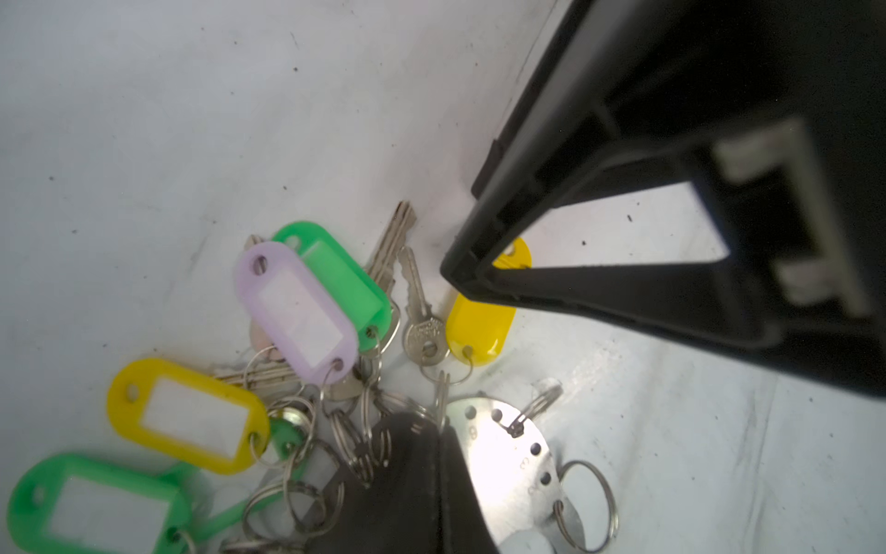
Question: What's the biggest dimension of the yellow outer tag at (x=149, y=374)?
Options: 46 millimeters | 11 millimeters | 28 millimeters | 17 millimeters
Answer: 46 millimeters

